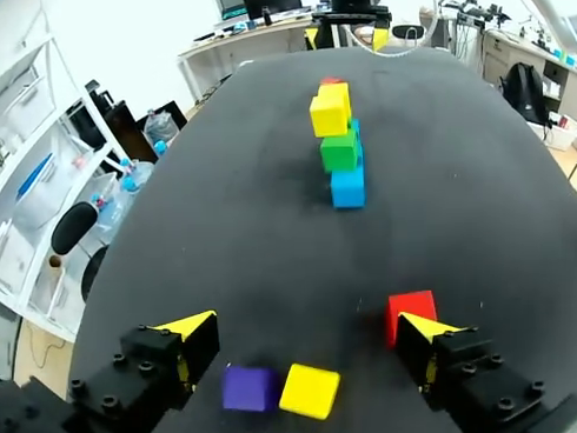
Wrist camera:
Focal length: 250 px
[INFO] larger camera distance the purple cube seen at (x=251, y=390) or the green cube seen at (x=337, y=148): green cube
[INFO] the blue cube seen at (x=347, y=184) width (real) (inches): 1.2
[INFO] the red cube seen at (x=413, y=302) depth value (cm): 14.8
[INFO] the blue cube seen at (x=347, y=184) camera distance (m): 0.220
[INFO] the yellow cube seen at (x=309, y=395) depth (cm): 12.5
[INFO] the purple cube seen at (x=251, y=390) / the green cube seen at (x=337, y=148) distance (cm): 20.2
